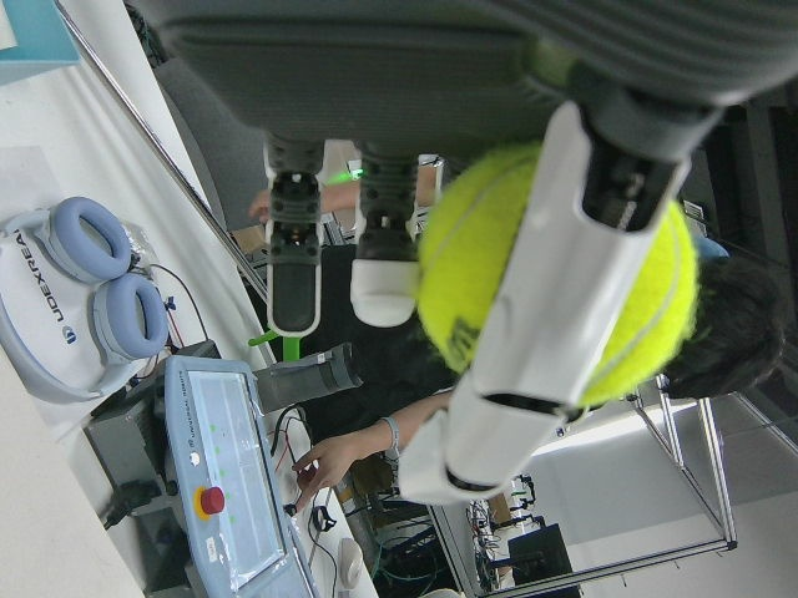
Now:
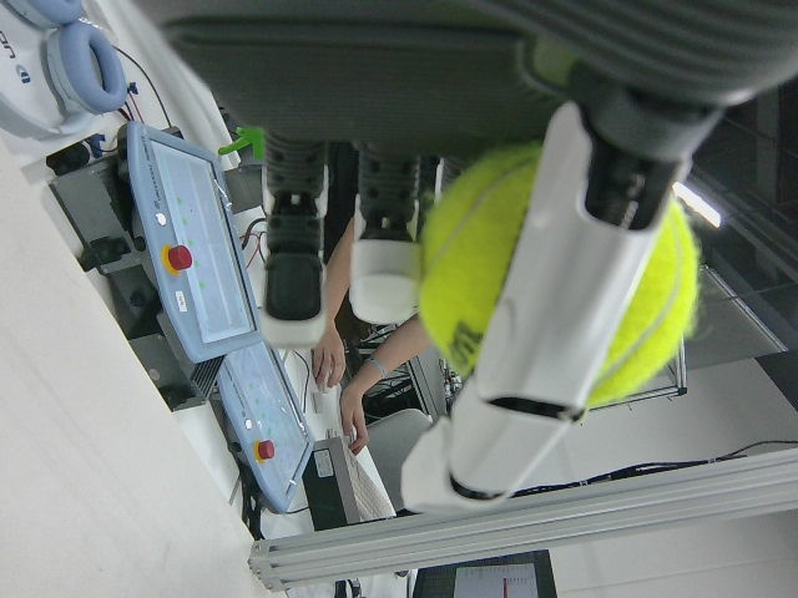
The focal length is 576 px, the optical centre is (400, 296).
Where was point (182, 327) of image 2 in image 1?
[212, 578]
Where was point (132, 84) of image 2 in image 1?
[171, 299]
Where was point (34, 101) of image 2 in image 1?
[77, 360]
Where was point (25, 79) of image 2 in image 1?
[70, 338]
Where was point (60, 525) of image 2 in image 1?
out of view
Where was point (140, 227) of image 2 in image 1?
[173, 471]
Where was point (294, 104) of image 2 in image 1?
on the gripper
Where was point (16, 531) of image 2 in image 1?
out of view
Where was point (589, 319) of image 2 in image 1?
moved
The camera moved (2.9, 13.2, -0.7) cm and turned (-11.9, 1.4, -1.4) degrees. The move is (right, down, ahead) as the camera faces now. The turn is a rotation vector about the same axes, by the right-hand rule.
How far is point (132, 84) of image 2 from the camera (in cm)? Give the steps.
Match in image 1: (171, 299)
Lens distortion: small
Corrected for the turn = (171, 299) rotated by (11.9, -1.4, 1.4) degrees = (151, 171)
Disparity in y = 171 - 84 = 87 px
Pixels from centre = 171 - 296 = -125 px
Depth = (focal length * move down - pixels from centre * move ahead) / disparity = (576 * 13.2 - (-125) * (-0.7)) / 87 = (7603.2 - 87.5) / 87 = 7515.7 / 87 = 86.4 cm
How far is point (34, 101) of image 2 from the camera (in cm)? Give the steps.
Match in image 1: (77, 360)
Lens distortion: small
Corrected for the turn = (77, 360) rotated by (11.9, -1.4, 1.4) degrees = (58, 232)
Disparity in y = 232 - 101 = 131 px
Pixels from centre = 232 - 296 = -64 px
Depth = (focal length * move down - pixels from centre * move ahead) / disparity = (576 * 13.2 - (-64) * (-0.7)) / 131 = (7603.2 - 44.8) / 131 = 7558.4 / 131 = 57.7 cm
